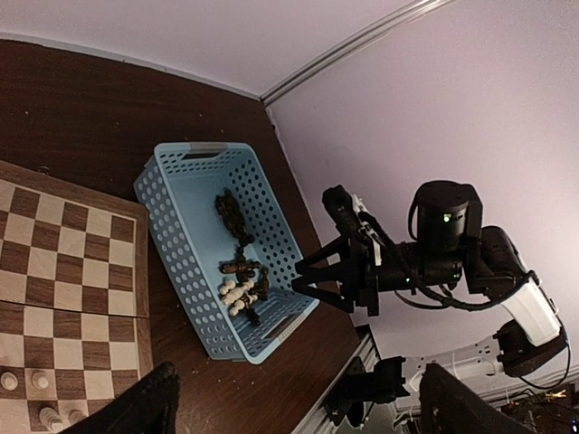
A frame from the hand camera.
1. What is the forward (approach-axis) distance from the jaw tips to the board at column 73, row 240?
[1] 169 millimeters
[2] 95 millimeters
[1]
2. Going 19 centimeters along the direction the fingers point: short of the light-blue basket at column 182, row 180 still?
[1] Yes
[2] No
[1]
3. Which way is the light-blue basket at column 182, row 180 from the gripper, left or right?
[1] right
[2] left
[2]
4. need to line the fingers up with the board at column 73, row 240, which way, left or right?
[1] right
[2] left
[2]
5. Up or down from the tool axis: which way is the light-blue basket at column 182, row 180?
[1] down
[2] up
[1]
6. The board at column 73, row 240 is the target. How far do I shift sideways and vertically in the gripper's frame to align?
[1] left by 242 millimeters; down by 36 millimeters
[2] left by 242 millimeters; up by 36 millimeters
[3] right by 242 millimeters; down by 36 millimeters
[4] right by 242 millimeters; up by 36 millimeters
[1]
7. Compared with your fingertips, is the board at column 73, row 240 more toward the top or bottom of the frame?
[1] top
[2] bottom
[1]
